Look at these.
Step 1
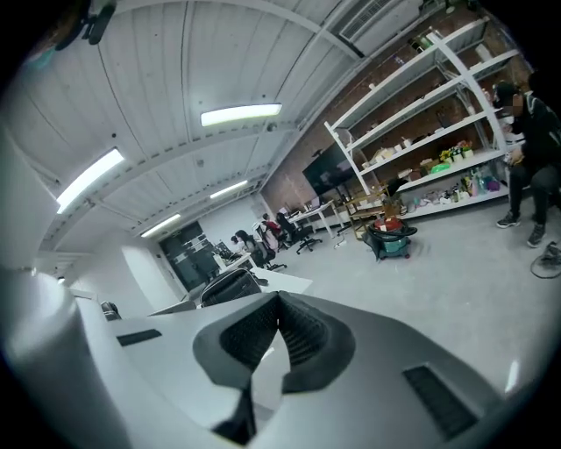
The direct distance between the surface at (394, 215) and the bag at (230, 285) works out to 2.1 m.
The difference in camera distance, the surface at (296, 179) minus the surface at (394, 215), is 2.2 m.
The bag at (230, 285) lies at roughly 0.5 m from the camera.
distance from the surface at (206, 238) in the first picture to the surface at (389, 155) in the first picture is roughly 5.3 m
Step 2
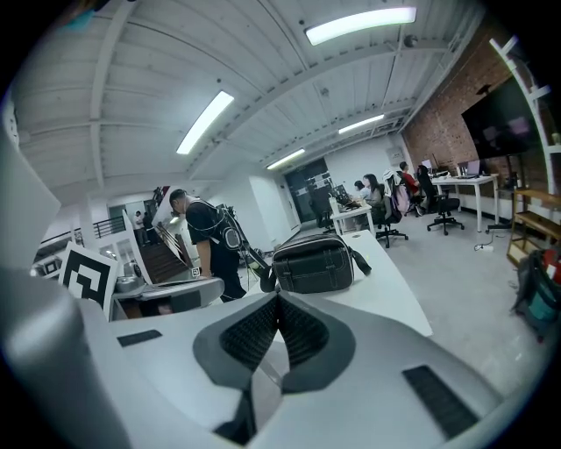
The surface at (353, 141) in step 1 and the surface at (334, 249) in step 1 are 2.0 m apart.
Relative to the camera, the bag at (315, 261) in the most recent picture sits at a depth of 0.4 m.
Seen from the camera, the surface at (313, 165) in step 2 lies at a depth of 4.5 m.
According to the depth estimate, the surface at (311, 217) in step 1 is 3.9 m from the camera.
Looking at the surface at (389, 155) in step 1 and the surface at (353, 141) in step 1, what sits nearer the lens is the surface at (389, 155) in step 1.
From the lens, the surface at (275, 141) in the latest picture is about 3.0 m away.
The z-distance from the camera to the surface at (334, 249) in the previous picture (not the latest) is 2.3 m.
